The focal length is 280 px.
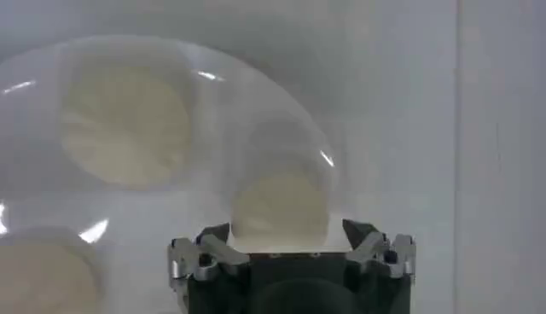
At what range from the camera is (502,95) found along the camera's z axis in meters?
0.336

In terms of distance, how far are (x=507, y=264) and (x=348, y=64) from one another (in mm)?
326

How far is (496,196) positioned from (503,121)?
0.093 m

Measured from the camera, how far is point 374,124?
277 millimetres

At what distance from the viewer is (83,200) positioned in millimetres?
194

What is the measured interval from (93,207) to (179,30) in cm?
14.7

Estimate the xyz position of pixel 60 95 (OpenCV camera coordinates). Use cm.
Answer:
(-13.7, -4.1, 17.5)

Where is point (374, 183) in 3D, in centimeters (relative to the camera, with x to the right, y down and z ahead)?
(10.0, 2.3, 27.9)

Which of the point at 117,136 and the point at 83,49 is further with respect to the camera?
the point at 117,136

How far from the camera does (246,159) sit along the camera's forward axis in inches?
8.94

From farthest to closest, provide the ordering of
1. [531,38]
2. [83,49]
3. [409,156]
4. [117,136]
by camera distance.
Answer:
[531,38] → [409,156] → [117,136] → [83,49]

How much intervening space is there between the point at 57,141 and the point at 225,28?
0.148 metres

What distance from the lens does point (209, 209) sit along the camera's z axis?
0.730ft

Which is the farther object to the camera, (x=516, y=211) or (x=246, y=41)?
(x=516, y=211)

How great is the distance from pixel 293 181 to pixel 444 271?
235mm

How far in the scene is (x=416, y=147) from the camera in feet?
0.969

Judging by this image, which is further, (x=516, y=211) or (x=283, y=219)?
(x=516, y=211)

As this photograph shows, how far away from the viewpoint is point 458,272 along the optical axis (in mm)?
318

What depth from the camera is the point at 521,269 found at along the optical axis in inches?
14.01

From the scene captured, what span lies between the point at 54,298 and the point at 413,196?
324mm

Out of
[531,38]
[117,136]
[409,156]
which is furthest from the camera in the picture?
[531,38]

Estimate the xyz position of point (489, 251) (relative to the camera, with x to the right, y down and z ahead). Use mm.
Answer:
(261, 110, 335)

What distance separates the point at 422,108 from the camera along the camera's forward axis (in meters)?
0.296
